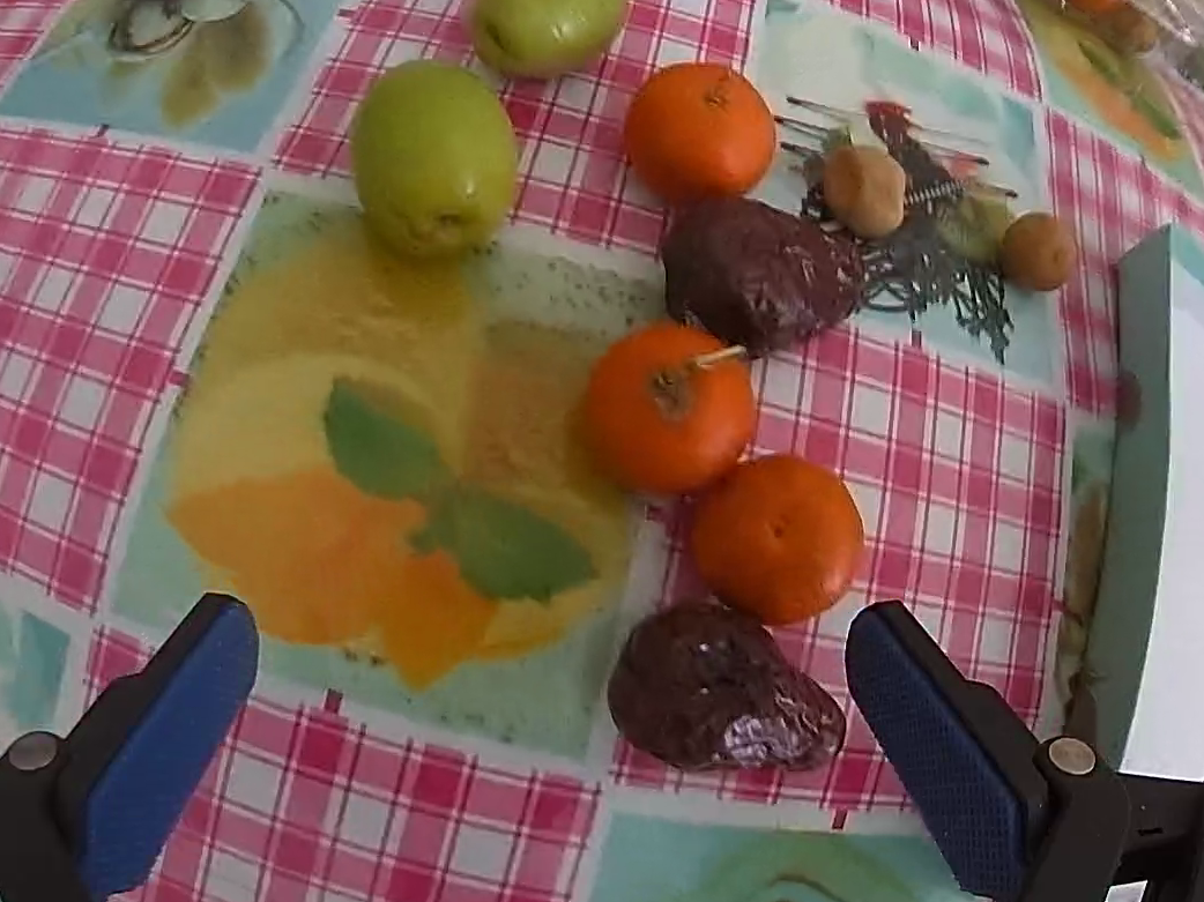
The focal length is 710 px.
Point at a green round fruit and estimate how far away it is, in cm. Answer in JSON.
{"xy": [433, 144], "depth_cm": 14.2}
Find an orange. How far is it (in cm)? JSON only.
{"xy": [774, 536], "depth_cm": 12.9}
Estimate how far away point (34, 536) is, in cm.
13.8
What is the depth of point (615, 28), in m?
0.17
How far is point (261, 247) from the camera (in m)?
0.17
